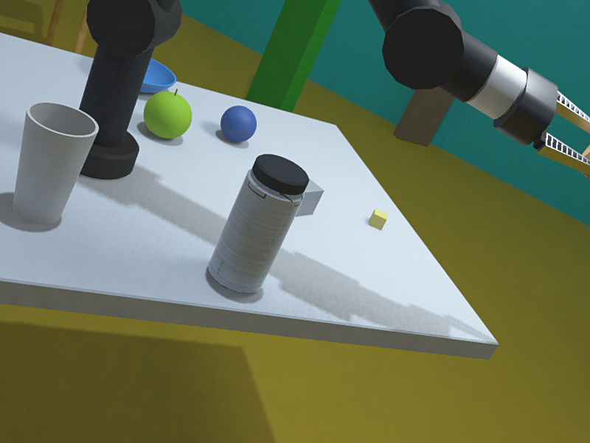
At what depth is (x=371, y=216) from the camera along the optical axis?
1.096 metres

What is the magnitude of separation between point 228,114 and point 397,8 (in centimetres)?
44.2

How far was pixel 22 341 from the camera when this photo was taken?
1.550 metres

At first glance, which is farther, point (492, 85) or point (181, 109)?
point (181, 109)

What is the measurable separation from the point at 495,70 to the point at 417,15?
0.339ft

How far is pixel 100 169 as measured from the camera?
0.873m

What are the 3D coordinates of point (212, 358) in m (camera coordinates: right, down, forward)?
(-0.198, 0.329, 1.753)

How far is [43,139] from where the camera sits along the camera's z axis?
70.2cm

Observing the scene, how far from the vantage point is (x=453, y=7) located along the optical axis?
374.1cm

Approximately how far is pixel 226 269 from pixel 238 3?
3545mm

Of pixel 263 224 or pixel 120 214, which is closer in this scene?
pixel 263 224

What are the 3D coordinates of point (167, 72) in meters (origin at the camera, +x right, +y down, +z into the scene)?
(-0.213, -0.247, 1.214)

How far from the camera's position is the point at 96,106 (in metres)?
0.856

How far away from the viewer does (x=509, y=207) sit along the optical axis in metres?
3.635

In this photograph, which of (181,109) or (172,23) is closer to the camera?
(172,23)

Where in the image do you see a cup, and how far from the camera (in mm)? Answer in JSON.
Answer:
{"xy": [51, 159], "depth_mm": 714}

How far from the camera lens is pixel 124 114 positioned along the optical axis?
0.870 m

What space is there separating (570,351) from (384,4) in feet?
7.002

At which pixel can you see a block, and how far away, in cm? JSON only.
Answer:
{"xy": [377, 219], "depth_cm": 108.2}
